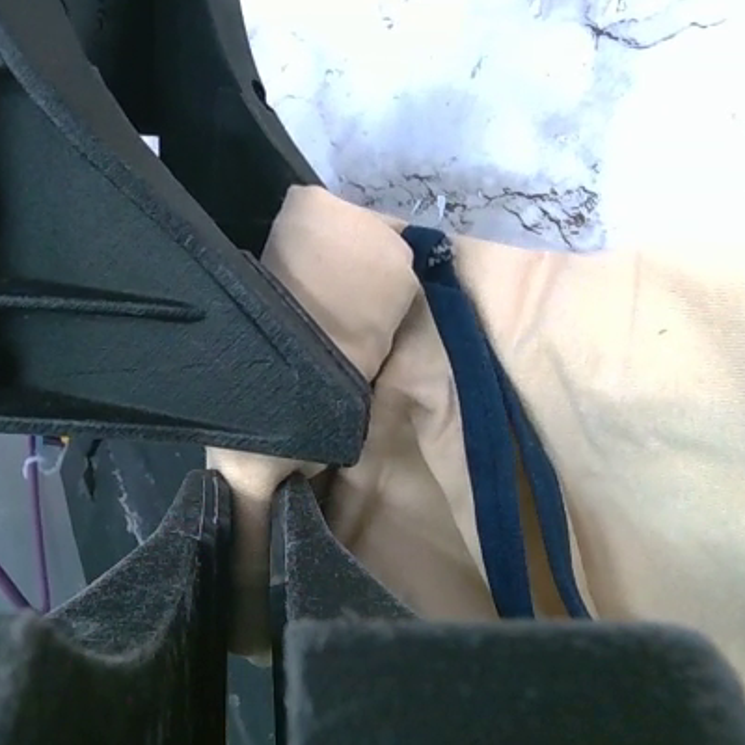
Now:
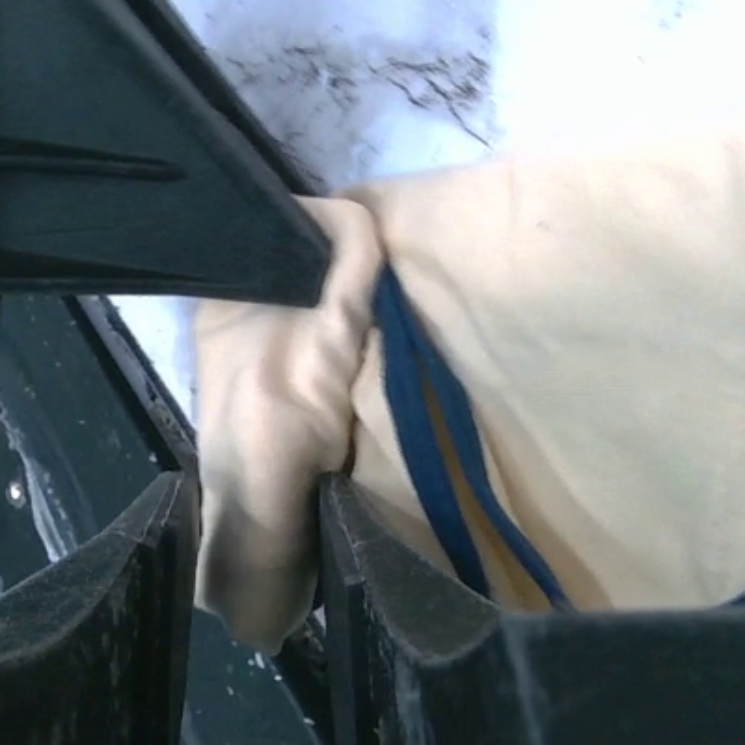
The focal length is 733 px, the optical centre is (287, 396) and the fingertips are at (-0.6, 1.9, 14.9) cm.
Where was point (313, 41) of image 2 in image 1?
[431, 170]
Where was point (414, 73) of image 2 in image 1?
[527, 202]
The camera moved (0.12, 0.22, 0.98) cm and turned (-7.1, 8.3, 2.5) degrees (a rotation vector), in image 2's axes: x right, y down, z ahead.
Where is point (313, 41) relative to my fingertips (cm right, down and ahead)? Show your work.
Match in image 1: (431, 170)
Lens distortion: small
Without the rotation = (431, 170) rotated by (7.1, -8.3, -2.5) degrees = (315, 67)
Shift in y = 67 − 41 = 26 px
Pixels from centre = 67 − 396 = -329 px
Depth = (focal length × move down − pixels from centre × move ahead) ÷ shift = (733 × 0.22 − (-329) × 0.98) ÷ 26 = (161.26 − (-322.42)) ÷ 26 = 483.68 ÷ 26 = 18.6 cm
Right of the camera = (x − centre x) × depth ÷ focal length = (313 − 287) × 18.6 ÷ 733 = 0.7 cm
Down from the camera = (y − centre y) × depth ÷ focal length = (41 − 396) × 18.6 ÷ 733 = -9.0 cm
Offset = (right, down, depth) − fingertips = (0.7, -9.0, 18.6) − (-0.6, 1.9, 14.9) = (1.3, -10.9, 3.7) cm
If I closed now, would that point be between the fingertips? no
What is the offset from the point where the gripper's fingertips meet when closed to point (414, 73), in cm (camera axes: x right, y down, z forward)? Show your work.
Match in image 1: (527, 202)
Lens distortion: small
Without the rotation = (527, 202) rotated by (7.1, -8.3, -2.5) degrees = (411, 102)
Shift in y = 102 − 73 = 29 px
Pixels from centre = 102 − 396 = -294 px
Depth = (focal length × move down − pixels from centre × move ahead) ÷ shift = (733 × 0.22 − (-294) × 0.98) ÷ 29 = (161.26 − (-288.12)) ÷ 29 = 449.38 ÷ 29 = 15.5 cm
Right of the camera = (x − centre x) × depth ÷ focal length = (414 − 287) × 15.5 ÷ 733 = 2.7 cm
Down from the camera = (y − centre y) × depth ÷ focal length = (73 − 396) × 15.5 ÷ 733 = -6.8 cm
Offset = (right, down, depth) − fingertips = (2.7, -6.8, 15.5) − (-0.6, 1.9, 14.9) = (3.3, -8.7, 0.6) cm
If I closed now, would that point be between the fingertips? no
